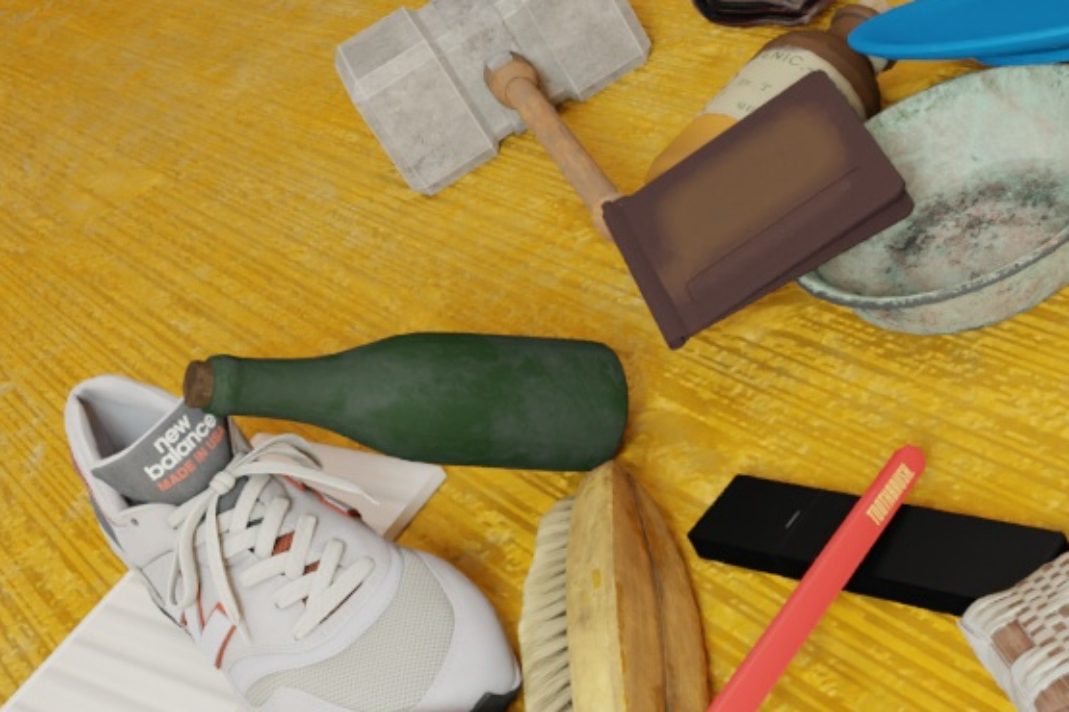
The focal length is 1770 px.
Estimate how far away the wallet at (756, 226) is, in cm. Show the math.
Opposite edges: (632, 274), (873, 136)
Physical size ≈ 11.6 cm
Apparent size = √((873 − 632)² + (274 − 136)²) = 278 px
Depth = focal length × physical size / apparent size = 1770 × 11.6 / 278 = 73.9 cm
